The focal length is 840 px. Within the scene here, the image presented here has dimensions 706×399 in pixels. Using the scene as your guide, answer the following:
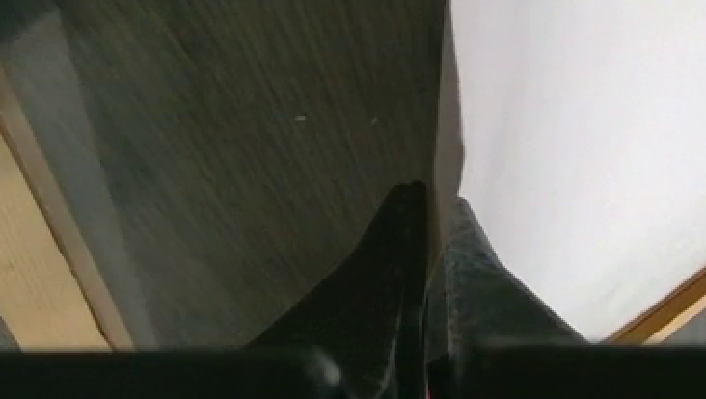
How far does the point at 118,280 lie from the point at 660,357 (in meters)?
0.181

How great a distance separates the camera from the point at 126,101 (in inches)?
6.80

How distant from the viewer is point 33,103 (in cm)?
16.0

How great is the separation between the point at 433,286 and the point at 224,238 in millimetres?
123

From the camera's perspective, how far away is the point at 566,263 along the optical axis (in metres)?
0.326

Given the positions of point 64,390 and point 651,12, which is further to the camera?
point 651,12

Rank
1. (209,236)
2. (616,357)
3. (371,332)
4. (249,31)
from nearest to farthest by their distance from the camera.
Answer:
(616,357)
(371,332)
(249,31)
(209,236)

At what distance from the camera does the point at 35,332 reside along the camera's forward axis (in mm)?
176

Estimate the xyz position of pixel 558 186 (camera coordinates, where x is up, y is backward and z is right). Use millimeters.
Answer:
(5, -288, 72)

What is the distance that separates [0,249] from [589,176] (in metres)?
0.203

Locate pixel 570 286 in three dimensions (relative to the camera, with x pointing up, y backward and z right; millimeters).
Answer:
(-35, -339, 89)

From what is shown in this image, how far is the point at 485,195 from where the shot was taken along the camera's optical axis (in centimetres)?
26.6

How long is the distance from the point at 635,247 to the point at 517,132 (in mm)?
128

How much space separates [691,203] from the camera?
359 millimetres

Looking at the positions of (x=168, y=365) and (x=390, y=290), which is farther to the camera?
(x=390, y=290)

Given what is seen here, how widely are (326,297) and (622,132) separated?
222mm

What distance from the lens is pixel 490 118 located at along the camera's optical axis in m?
0.243

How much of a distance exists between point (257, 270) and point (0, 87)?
0.095 metres

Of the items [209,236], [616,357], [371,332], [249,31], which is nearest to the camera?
[616,357]

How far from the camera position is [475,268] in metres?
0.104

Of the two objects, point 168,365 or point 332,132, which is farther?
point 332,132

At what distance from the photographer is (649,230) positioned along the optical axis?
35.1cm

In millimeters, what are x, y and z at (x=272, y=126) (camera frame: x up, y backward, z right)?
(18, -200, -18)
